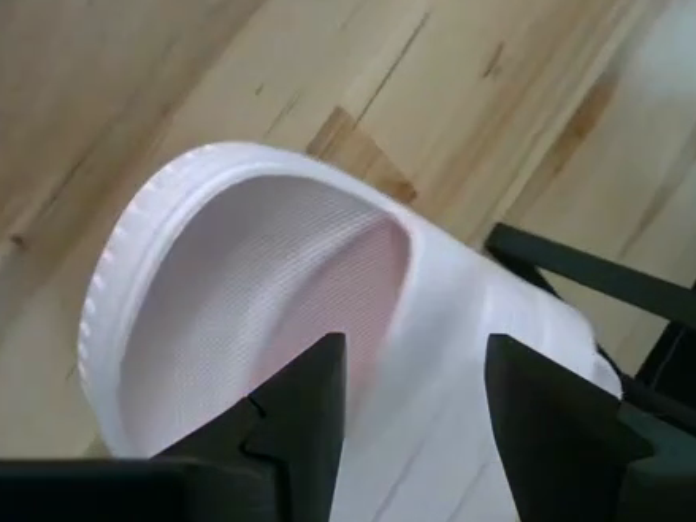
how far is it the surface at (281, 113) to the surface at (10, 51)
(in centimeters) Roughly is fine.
6 cm.
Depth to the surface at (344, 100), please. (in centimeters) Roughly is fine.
14 cm.
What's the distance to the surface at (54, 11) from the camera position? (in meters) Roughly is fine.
0.10 m.
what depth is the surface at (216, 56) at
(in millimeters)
120 mm.
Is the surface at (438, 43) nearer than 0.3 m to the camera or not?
Yes.
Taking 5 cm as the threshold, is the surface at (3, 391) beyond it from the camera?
Yes.
